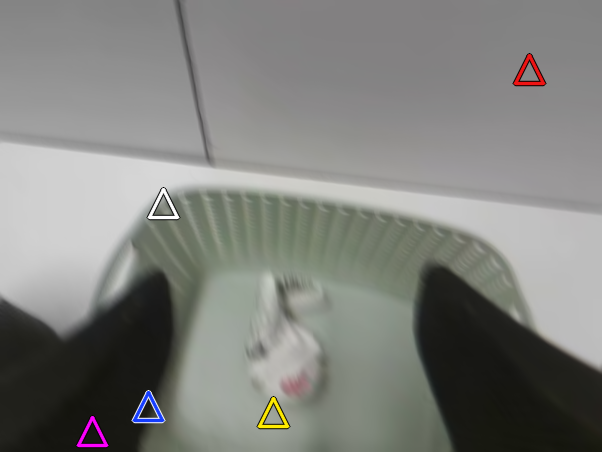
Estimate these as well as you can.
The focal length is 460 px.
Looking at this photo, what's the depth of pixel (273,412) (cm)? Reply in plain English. Seen from the camera, pixel (273,412) lies at a depth of 26.6 centimeters.
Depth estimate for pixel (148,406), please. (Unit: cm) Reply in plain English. Pixel (148,406) is at a depth of 10.3 centimeters.
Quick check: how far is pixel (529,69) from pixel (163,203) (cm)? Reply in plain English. The Euclidean distance from pixel (529,69) to pixel (163,203) measures 21.9 centimeters.
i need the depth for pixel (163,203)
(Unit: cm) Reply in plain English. Seen from the camera, pixel (163,203) lies at a depth of 25.6 centimeters.
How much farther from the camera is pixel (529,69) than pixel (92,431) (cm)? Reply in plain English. The depth of pixel (529,69) exceeds that of pixel (92,431) by 18.8 centimeters.
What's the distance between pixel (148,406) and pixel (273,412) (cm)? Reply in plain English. In the real scene, pixel (148,406) and pixel (273,412) are separated by 18.0 centimeters, point to point.
